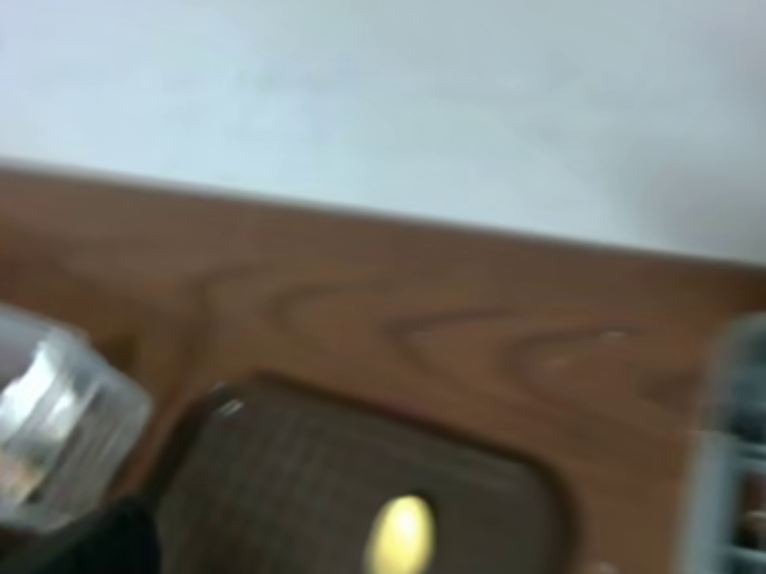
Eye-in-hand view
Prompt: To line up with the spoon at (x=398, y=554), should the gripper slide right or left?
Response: Left

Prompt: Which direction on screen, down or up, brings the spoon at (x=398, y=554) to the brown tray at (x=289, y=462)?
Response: Up

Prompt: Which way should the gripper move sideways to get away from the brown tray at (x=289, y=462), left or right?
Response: Right

